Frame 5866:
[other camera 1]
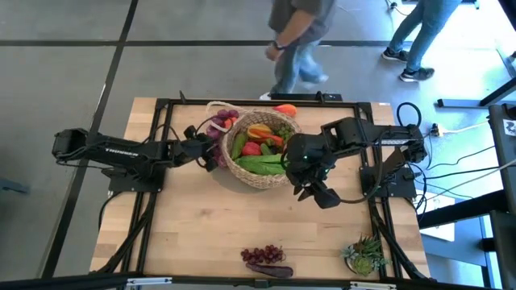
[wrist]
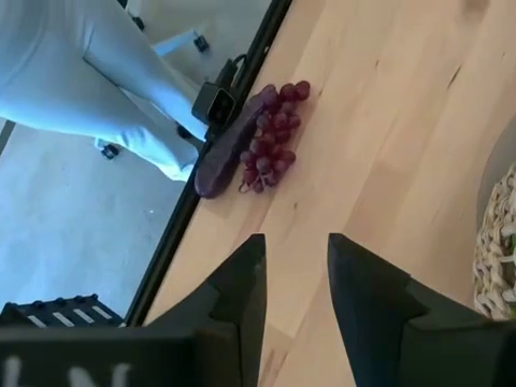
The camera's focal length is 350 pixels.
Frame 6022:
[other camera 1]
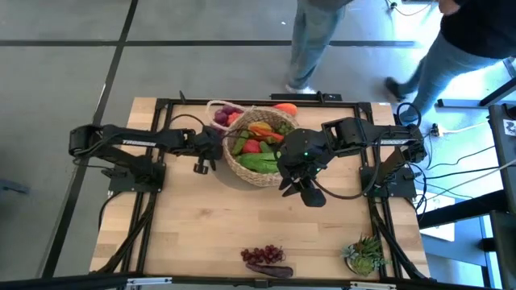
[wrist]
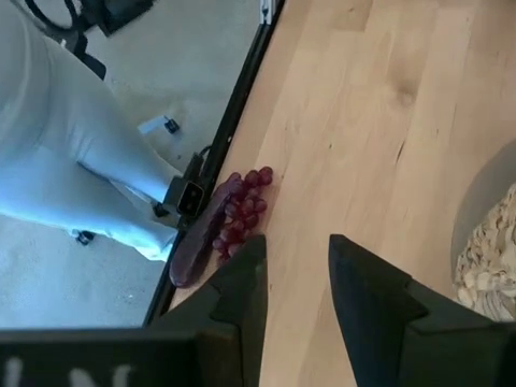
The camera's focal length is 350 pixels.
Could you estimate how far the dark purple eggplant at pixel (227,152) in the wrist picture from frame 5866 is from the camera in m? It's about 0.43 m away.
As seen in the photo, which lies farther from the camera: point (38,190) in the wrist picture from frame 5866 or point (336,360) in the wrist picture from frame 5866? Farther: point (38,190) in the wrist picture from frame 5866
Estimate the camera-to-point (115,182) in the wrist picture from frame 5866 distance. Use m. Around 1.59 m.
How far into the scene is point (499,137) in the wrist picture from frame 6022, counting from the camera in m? 0.40 m, roughly.
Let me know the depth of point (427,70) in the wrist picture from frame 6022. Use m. Looks like 0.45 m.
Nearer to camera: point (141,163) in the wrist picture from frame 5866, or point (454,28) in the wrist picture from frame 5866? Pretty sure it's point (454,28) in the wrist picture from frame 5866.
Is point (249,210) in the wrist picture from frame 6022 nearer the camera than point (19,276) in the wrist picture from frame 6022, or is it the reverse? Point (249,210) in the wrist picture from frame 6022, I think.
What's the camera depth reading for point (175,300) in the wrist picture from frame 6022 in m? I'd estimate 0.48 m.
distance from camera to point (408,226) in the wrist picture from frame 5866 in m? Looks like 0.37 m.
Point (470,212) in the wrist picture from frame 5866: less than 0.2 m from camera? No.
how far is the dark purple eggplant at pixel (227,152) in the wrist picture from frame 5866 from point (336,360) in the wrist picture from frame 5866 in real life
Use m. I'd say 0.27 m.
